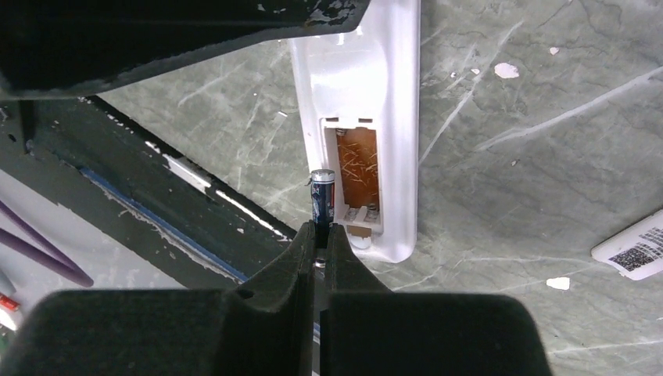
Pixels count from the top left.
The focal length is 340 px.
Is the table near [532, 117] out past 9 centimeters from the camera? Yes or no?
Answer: yes
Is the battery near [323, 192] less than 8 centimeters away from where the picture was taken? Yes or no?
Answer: no
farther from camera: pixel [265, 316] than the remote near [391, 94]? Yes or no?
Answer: no
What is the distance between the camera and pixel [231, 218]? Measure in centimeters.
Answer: ~21.8 centimeters
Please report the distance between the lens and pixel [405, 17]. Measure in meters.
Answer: ~0.111 meters
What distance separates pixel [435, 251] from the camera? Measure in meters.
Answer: ~0.177 meters
